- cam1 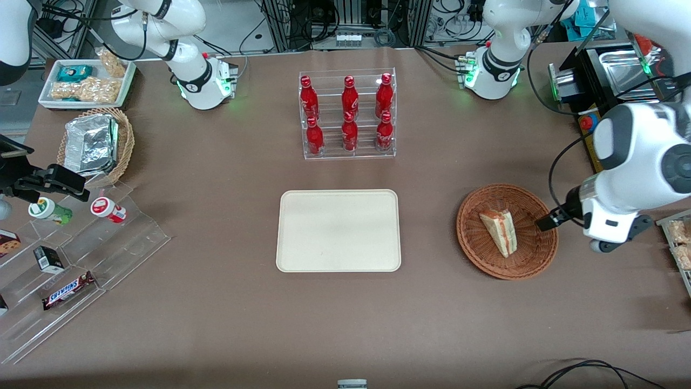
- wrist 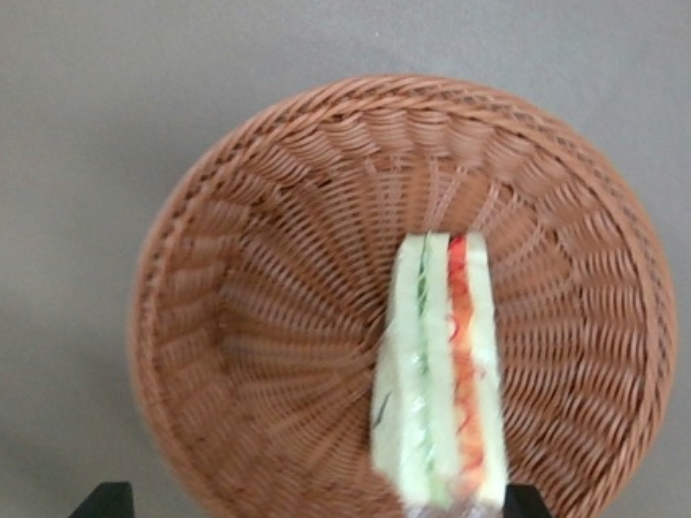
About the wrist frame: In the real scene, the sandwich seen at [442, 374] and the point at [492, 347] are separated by 32mm, point to point.
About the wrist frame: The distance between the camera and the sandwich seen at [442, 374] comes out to 293mm.
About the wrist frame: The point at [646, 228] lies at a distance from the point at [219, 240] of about 229mm.
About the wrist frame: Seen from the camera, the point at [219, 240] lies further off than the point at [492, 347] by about 57mm.
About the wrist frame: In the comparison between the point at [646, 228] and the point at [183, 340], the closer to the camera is the point at [646, 228].
